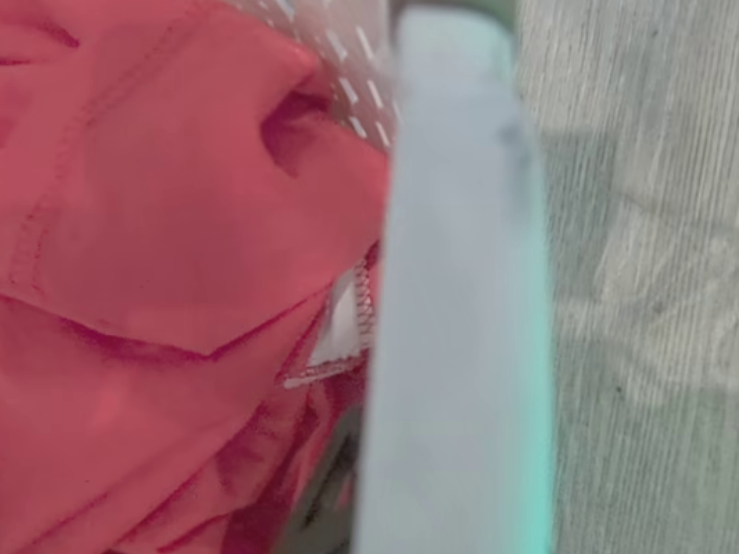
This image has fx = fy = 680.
Tell me which of the surface at (3, 348) and the surface at (542, 96) sits nearer to the lens.
=> The surface at (3, 348).
Seen from the camera, which is farther off, the surface at (90, 378) or the surface at (546, 93)?
=> The surface at (546, 93).
How far is the surface at (542, 96) from the surface at (90, 378)?
=> 15.6 cm.
Is the surface at (232, 269) at less than 20 cm from the camera?
=> Yes.
what depth is the surface at (182, 324) at
=> 13.0 cm.
Guess how far the surface at (196, 11) is from the lens.
=> 12.6 cm.
